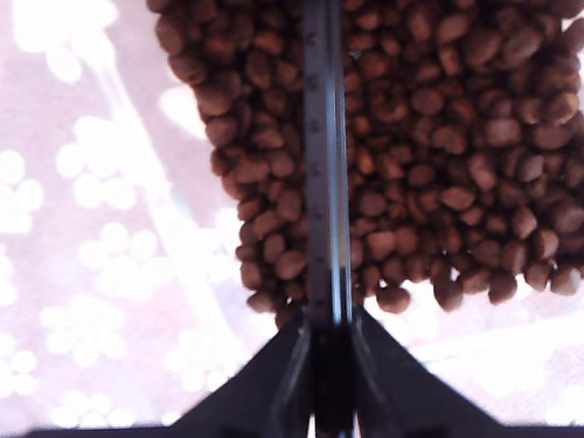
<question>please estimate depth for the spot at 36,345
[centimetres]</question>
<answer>22.1 centimetres.</answer>
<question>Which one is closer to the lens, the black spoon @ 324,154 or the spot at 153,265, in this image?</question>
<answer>The black spoon @ 324,154.</answer>
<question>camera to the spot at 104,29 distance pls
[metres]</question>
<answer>0.170 metres.</answer>
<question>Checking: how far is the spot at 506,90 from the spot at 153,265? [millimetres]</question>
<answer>137 millimetres.</answer>
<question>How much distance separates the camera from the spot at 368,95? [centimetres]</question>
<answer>15.4 centimetres.</answer>
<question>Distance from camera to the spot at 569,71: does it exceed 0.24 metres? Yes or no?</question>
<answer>No.</answer>
